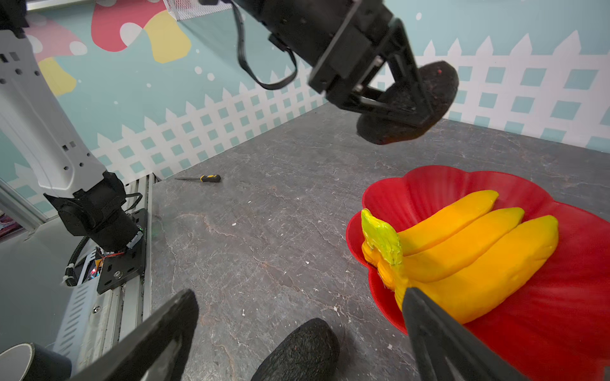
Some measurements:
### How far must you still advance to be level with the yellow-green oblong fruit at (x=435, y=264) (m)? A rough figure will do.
Around 0.11 metres.

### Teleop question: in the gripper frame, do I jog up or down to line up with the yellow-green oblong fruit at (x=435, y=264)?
Down.

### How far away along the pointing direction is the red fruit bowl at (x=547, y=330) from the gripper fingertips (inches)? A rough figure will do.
Around 2 inches.

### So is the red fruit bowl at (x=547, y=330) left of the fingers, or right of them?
Right.

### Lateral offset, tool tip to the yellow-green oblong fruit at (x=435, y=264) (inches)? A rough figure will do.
Right 6 inches.

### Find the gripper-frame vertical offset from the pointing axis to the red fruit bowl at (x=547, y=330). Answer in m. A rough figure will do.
Down 0.11 metres.

